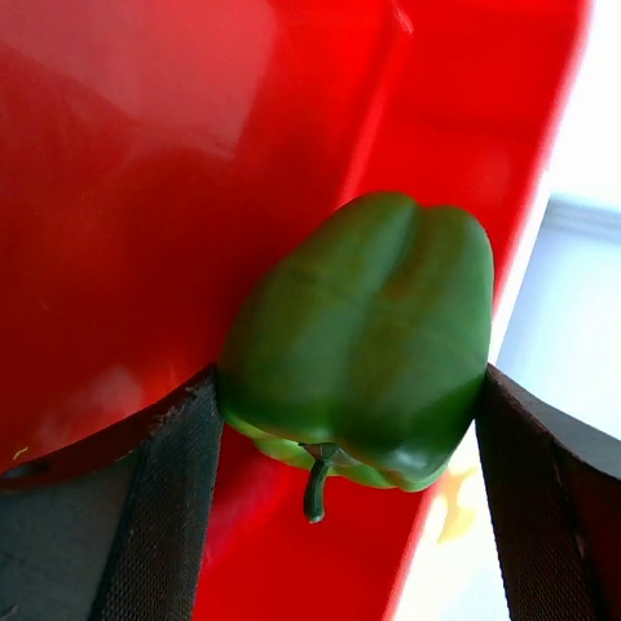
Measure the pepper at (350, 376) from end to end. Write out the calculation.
Real size ≈ 8.4 cm
Edge pixels: (265, 453), (491, 252)
Apparent size = √((491 − 265)² + (453 − 252)²) = 302 px
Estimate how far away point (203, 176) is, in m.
0.15
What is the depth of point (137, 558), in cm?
8.6
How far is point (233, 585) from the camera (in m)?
0.20
